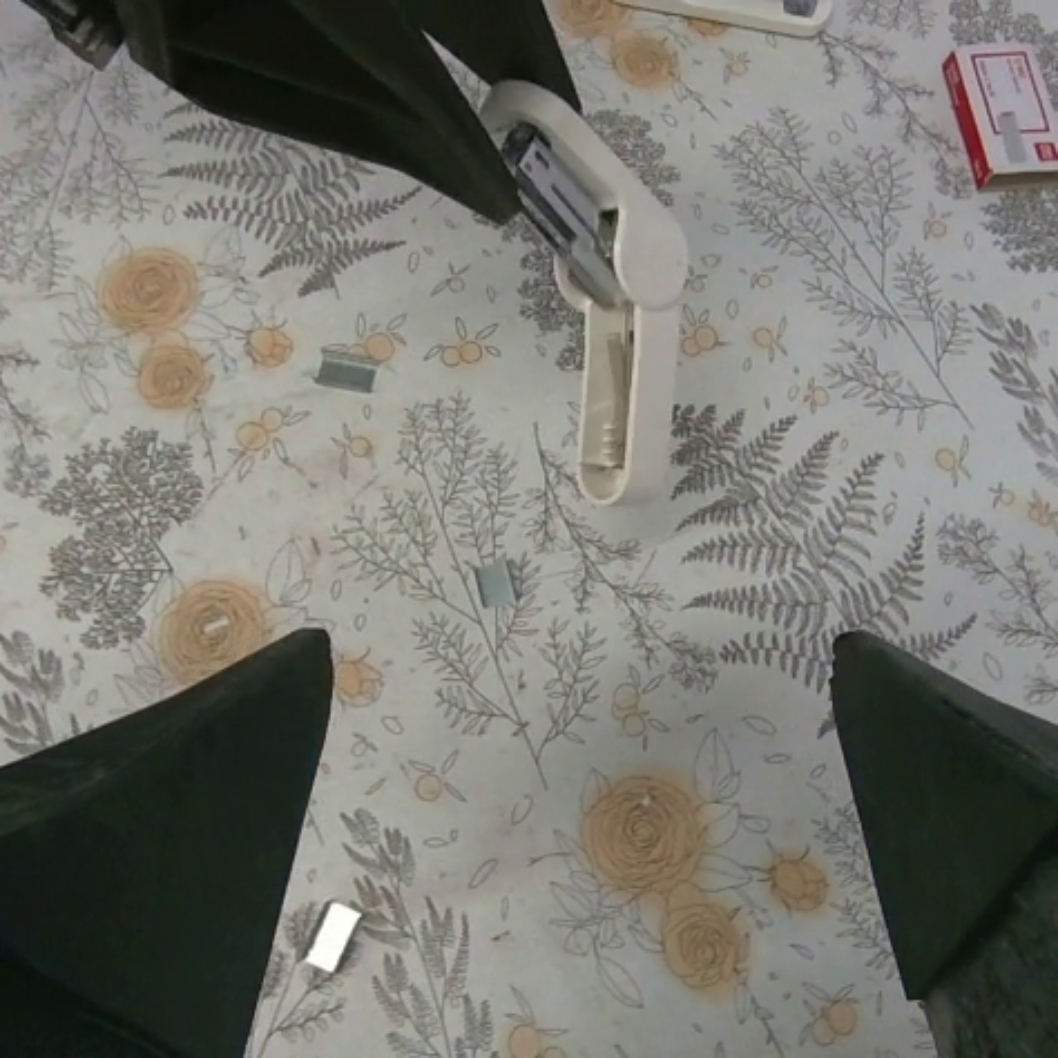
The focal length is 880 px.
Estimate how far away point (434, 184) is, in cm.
20.7
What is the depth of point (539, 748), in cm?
31.3
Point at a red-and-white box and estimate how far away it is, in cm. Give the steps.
Position in the image: (1005, 112)
Endpoints: (961, 126), (1050, 99)
Span in pixels = √((1050 − 961)² + (126 − 99)²) = 93 px
Physical span ≈ 4.2 cm
Depth = focal length × physical span ÷ span in pixels = 880 × 4.2 ÷ 93 = 39.7 cm
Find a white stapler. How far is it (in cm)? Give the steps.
Position in the image: (623, 255)
Endpoints: (562, 101), (664, 482)
Span in pixels = √((664 − 562)² + (482 − 101)²) = 394 px
Physical span ≈ 9.9 cm
Depth = focal length × physical span ÷ span in pixels = 880 × 9.9 ÷ 394 = 22.1 cm
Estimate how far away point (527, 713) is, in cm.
31.6
